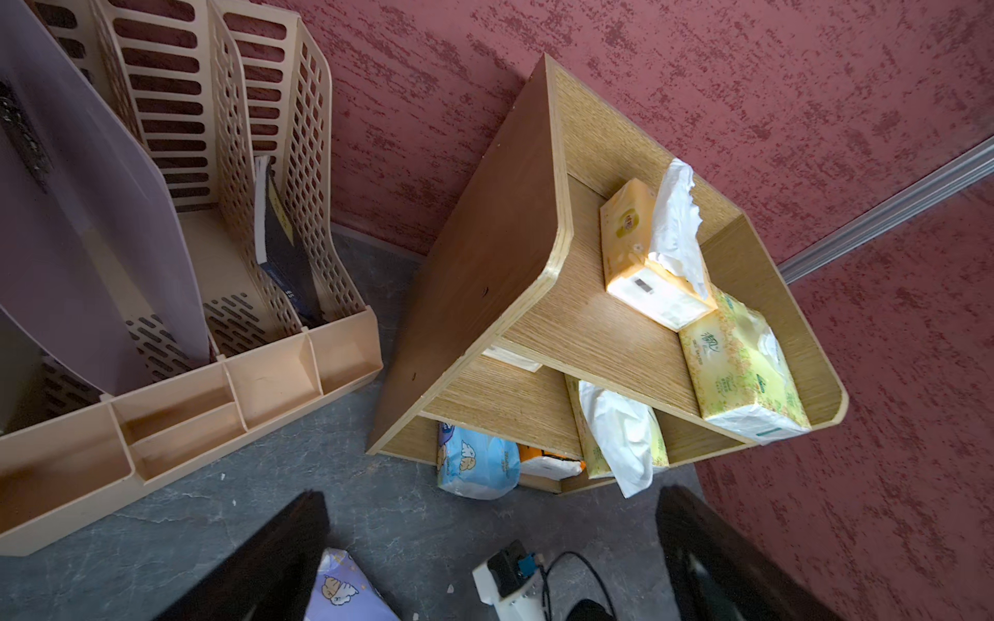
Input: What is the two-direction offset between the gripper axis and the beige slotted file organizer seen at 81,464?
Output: 35.6 cm to the left, then 16.0 cm down
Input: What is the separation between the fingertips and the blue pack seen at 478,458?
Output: ~39.4 cm
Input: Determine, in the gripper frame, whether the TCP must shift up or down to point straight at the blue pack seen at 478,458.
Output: down
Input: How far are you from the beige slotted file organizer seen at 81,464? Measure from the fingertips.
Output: ~41.8 cm
